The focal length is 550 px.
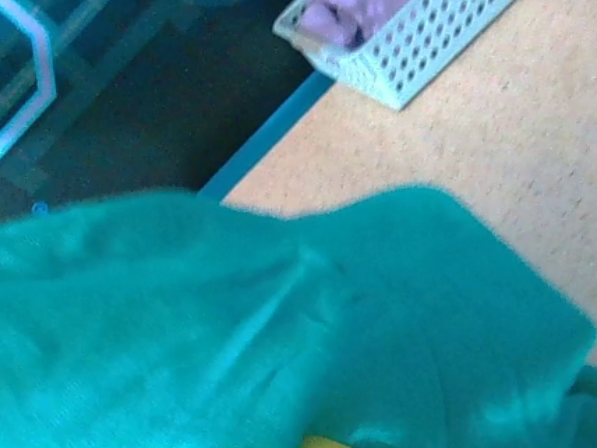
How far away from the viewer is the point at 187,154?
70.8 centimetres

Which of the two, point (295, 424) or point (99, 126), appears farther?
point (99, 126)

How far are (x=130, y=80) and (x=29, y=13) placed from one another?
0.395ft

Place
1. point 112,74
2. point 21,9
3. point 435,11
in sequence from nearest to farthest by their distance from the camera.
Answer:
point 435,11
point 21,9
point 112,74

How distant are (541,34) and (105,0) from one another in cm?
44.2

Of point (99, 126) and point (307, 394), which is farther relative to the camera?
point (99, 126)

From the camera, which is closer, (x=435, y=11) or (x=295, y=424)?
(x=295, y=424)

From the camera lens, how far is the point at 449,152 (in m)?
0.479

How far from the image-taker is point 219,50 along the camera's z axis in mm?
672

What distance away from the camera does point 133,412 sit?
0.092 m

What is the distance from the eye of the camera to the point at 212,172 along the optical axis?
0.733m

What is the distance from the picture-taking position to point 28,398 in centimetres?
9.3

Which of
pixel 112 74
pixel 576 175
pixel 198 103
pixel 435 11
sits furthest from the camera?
pixel 198 103

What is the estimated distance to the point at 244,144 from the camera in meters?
0.727

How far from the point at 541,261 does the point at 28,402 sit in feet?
1.134

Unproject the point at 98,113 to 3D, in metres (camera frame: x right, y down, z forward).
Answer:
(-0.234, -0.128, 0.641)

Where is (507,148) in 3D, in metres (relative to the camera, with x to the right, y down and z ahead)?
(0.167, -0.060, 0.444)

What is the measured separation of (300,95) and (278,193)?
0.579 ft

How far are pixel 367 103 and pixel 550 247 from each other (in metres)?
0.286

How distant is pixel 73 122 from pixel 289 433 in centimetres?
62.4

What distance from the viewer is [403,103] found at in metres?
0.547

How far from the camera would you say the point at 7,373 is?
95mm

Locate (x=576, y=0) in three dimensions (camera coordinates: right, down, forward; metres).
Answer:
(0.246, -0.197, 0.498)
